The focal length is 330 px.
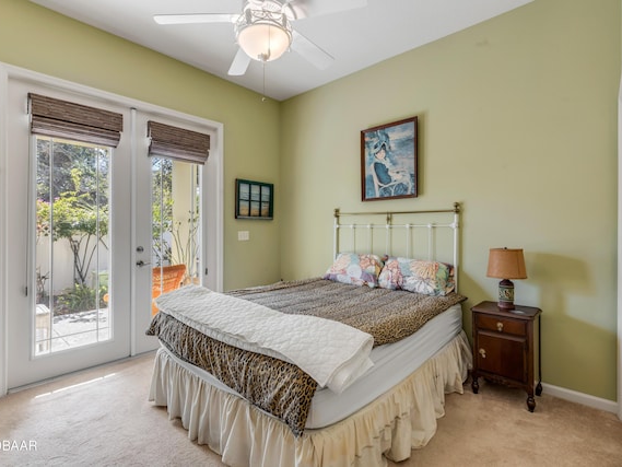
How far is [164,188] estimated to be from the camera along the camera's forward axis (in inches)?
125

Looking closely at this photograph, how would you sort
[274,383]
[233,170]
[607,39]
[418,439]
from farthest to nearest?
[233,170] → [607,39] → [418,439] → [274,383]

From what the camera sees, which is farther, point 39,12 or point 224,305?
point 39,12

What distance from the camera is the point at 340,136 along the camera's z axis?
3.65 m

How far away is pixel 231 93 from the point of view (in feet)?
12.1

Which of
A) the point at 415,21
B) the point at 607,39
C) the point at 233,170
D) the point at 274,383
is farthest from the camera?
the point at 233,170

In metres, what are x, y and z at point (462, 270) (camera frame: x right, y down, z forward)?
(1.28, 0.31, 2.82)

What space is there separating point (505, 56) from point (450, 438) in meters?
2.74

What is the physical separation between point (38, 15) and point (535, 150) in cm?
386

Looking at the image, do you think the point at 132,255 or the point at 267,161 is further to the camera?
the point at 267,161

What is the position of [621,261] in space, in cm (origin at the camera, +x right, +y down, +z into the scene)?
(192, 18, 210)

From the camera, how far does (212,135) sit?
3.57 meters

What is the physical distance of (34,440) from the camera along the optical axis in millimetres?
1811

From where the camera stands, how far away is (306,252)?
3.97m

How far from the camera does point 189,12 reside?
2.50 m

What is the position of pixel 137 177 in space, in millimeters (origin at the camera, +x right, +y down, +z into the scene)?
(-1622, -519, 2978)

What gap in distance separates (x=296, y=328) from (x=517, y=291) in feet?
6.31

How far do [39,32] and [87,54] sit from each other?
32 centimetres

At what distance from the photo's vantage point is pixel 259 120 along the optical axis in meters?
4.02

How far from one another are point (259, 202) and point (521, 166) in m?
2.66

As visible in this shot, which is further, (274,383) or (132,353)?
(132,353)

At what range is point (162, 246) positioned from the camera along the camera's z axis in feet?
10.4

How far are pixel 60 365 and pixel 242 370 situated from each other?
81.1 inches
